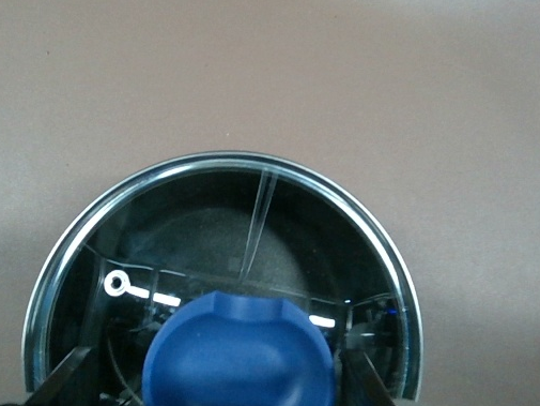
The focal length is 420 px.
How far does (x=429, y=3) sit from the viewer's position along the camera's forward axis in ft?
1.02

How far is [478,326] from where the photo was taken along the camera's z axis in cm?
27.9

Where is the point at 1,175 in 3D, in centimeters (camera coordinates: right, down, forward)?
(-17.0, -1.8, 25.2)

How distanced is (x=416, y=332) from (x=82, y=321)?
0.492 ft

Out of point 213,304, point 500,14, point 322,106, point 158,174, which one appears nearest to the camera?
point 213,304

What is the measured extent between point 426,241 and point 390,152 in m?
0.07

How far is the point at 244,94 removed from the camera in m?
0.28

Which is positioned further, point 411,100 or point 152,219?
point 411,100

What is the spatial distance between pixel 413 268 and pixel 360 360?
15.3cm

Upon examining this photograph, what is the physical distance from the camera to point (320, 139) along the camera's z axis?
0.28 meters

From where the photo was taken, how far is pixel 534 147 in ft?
1.00

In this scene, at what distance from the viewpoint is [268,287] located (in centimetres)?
22.4

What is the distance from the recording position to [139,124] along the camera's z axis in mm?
269

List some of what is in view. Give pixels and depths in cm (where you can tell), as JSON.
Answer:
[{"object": "blue knob", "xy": [238, 378], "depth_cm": 12.4}, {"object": "glass lid", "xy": [224, 245]}]

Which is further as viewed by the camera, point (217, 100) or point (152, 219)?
point (217, 100)

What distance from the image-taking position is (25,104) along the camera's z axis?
26.0 centimetres

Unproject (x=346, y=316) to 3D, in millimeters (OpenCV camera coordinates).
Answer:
(39, 58, 213)

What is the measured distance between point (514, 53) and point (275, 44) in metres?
0.18
